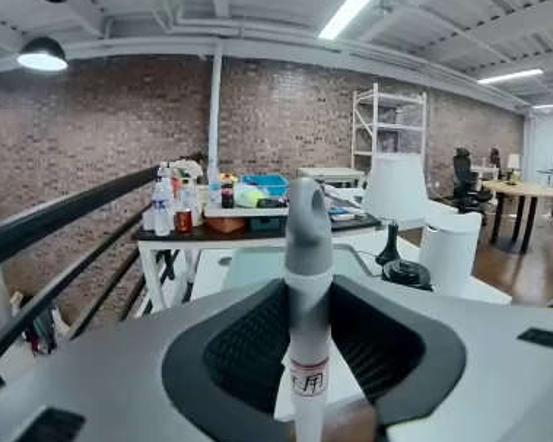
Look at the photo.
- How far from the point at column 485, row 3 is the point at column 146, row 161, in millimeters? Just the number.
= 4967
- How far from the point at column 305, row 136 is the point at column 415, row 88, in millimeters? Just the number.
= 2508
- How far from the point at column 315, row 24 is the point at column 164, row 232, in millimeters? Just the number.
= 3433
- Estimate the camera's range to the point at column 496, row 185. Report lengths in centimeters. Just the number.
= 190.1
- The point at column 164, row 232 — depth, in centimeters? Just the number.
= 95.4
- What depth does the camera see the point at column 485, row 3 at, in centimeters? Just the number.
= 106.0
